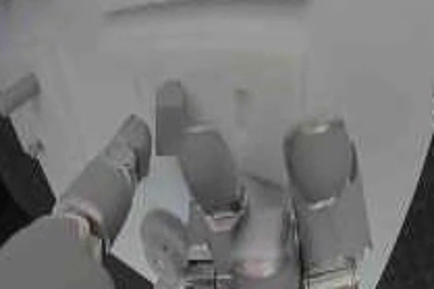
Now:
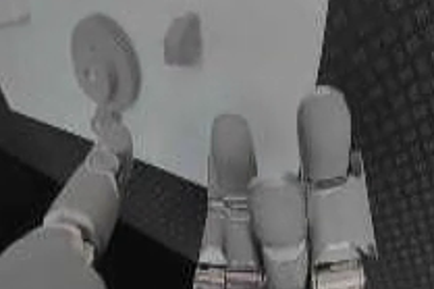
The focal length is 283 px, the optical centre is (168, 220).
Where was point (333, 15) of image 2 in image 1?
[380, 283]
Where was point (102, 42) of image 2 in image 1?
[175, 244]
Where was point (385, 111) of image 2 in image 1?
out of view
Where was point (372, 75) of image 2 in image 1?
out of view
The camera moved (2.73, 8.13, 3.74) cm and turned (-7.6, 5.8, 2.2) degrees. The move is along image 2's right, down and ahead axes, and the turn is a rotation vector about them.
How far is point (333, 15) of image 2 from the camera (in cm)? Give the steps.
In image 1: (380, 283)
Lens distortion: too large to triangulate
Depth by eye: about 10.4 cm
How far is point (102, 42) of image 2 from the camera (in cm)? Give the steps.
In image 1: (175, 244)
Lens distortion: too large to triangulate
Depth by eye: about 17.1 cm
